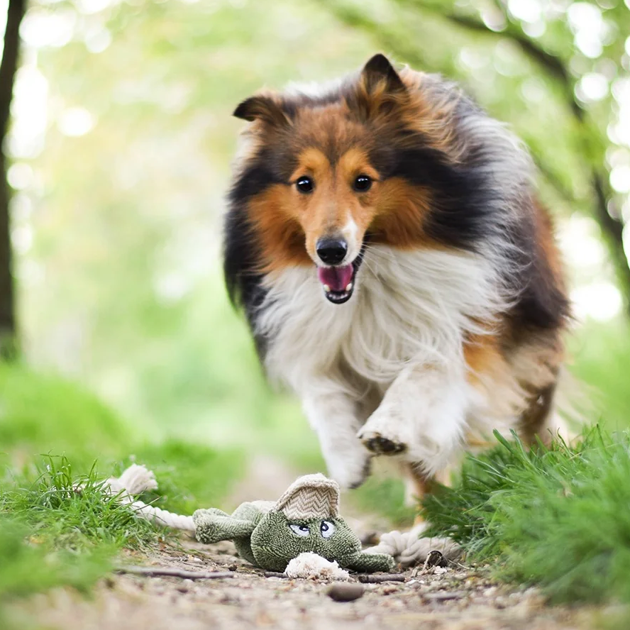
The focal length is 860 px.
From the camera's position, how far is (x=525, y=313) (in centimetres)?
446

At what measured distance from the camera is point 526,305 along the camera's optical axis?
4432 millimetres

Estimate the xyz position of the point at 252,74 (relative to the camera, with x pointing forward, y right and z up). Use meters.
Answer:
(10.63, -0.77, 2.97)

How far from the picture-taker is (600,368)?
784 cm

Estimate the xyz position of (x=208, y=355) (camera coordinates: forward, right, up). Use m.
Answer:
(26.10, -3.23, -1.21)

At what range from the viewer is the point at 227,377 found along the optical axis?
85.9ft

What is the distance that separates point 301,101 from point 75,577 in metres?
2.77

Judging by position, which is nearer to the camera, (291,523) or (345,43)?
(291,523)

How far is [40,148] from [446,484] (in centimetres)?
1049

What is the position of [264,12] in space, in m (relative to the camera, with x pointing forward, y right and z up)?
(10.34, -0.61, 3.64)

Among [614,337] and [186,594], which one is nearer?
[186,594]

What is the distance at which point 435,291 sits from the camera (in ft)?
13.6

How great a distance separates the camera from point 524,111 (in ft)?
30.4

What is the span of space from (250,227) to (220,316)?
1945 cm

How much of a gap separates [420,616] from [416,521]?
1704 millimetres

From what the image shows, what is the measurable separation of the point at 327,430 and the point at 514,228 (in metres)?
1.36

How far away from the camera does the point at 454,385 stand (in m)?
4.03

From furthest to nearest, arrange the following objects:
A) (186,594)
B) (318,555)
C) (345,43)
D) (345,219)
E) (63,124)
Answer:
(63,124), (345,43), (345,219), (318,555), (186,594)

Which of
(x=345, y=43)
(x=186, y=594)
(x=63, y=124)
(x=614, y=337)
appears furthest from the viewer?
(x=63, y=124)

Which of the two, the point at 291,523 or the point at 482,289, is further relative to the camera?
the point at 482,289

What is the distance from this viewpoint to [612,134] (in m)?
8.62

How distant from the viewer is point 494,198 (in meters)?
4.18

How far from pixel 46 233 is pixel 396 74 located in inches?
513
